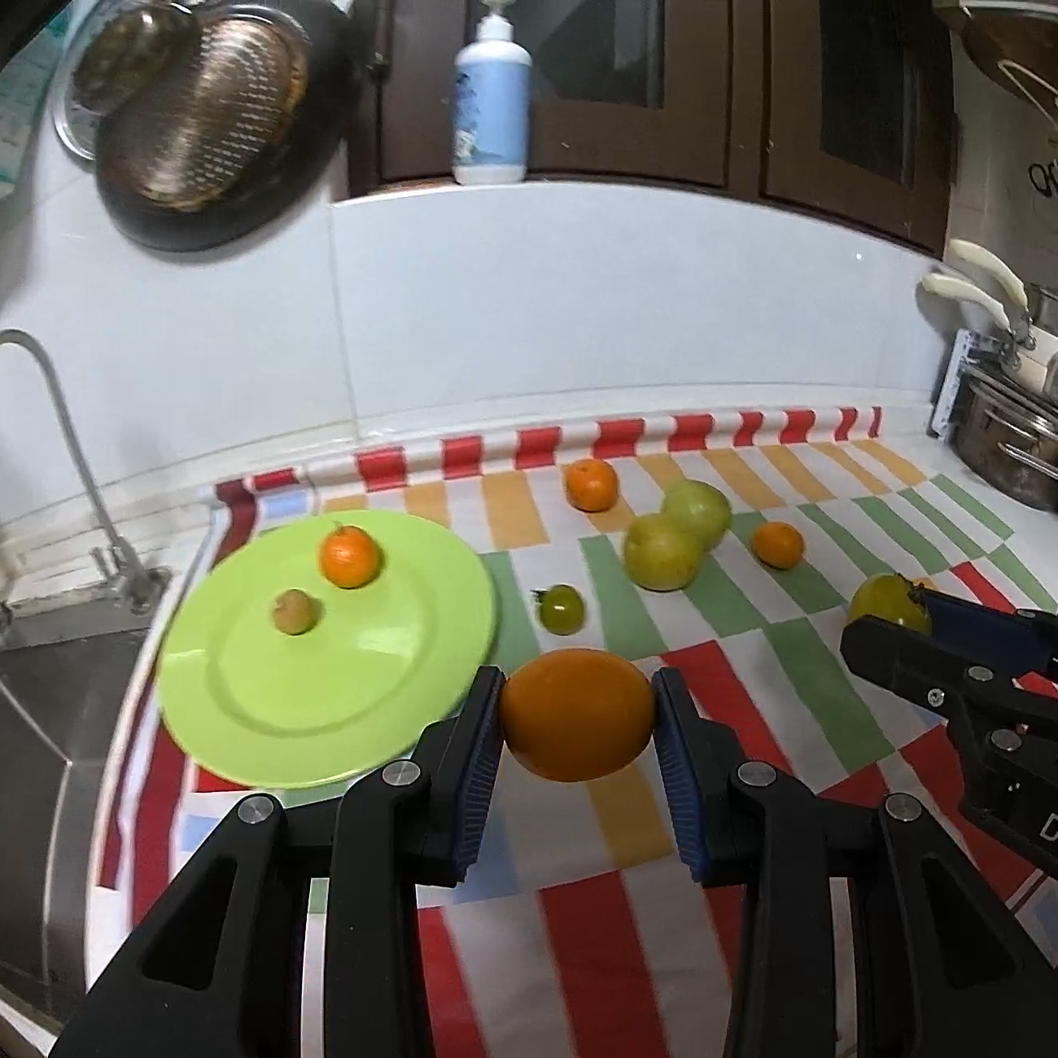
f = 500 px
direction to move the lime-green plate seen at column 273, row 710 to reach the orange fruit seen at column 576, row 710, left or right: right
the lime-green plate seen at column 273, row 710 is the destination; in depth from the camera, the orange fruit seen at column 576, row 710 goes farther
